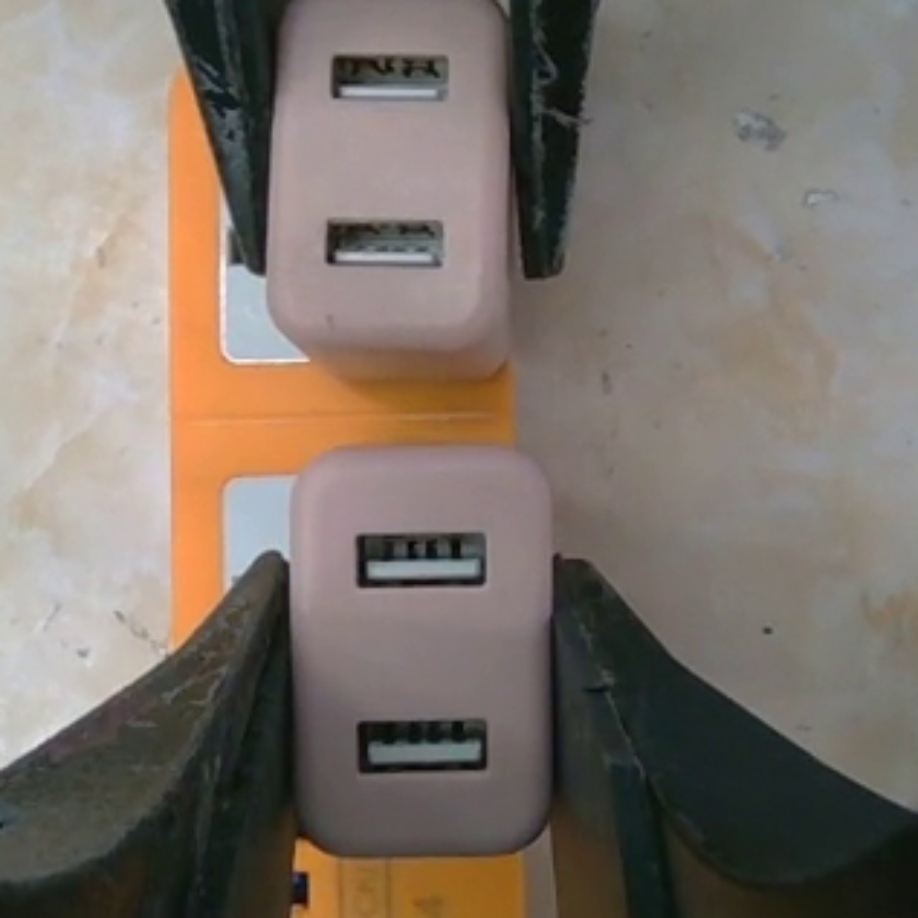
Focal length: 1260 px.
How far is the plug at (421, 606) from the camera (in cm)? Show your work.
True span ~ 3.9 cm
Edge pixels: (421, 447), (421, 855)
Apparent span = 855 - 447 = 408 px
Depth = focal length * true span / apparent span = 1260 * 3.9 / 408 = 12.0 cm
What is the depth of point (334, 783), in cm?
11.9
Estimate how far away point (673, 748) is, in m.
0.088
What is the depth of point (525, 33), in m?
0.128
